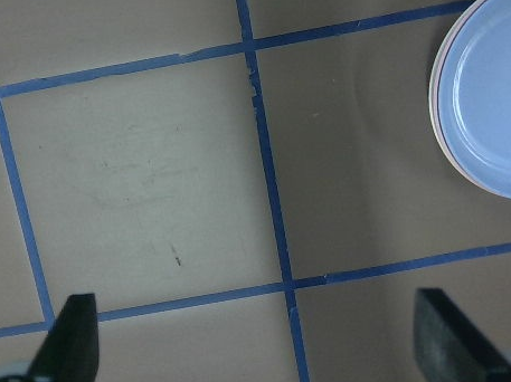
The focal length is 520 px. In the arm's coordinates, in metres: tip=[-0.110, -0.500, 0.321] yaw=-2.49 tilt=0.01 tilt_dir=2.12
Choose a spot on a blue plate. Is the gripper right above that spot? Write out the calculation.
Blue plate: pixel (503, 76)
Spot straight below the gripper: (228, 133)
Error right in the image ≈ 0.250 m
Error up in the image ≈ 0.049 m
Image right, in the arm's axes = (cos(yaw), sin(yaw)) = (cos(-2.49), sin(-2.49)) = (-0.795, -0.606)
Image up, in the arm's axes = (-sin(yaw), cos(yaw)) = (0.606, -0.795)
Move = error right × image right + error up × image up = 0.250 × (-0.795, -0.606) + 0.049 × (0.606, -0.795) = (-0.169, -0.190) m
Goal = tip + move = (-0.110, -0.500) + (-0.169, -0.190) = (-0.279, -0.690) m
Distance to move = √((-0.169)² + (-0.190)²) = 0.254 m
Lined up (within 0.02 m)? 0.254 ≥ 0.02, so no
